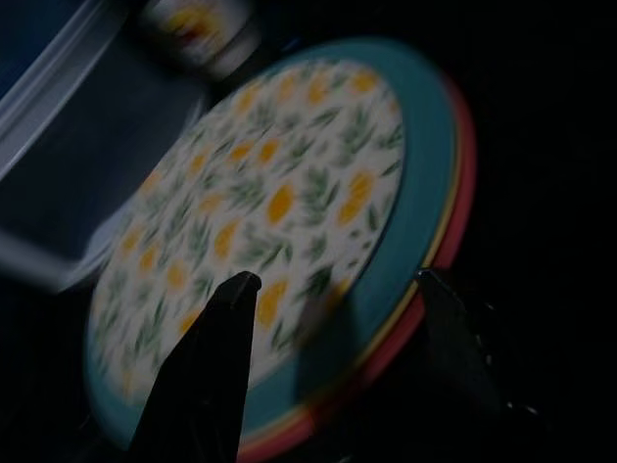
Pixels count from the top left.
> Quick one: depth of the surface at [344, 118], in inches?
around 7.3 inches
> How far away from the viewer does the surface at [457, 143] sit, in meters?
around 0.134 meters
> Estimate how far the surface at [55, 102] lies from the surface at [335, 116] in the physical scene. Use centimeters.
around 19.4 centimeters
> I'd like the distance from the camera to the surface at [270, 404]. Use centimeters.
around 12.5 centimeters
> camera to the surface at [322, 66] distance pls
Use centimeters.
around 21.5 centimeters
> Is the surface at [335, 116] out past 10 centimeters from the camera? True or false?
true
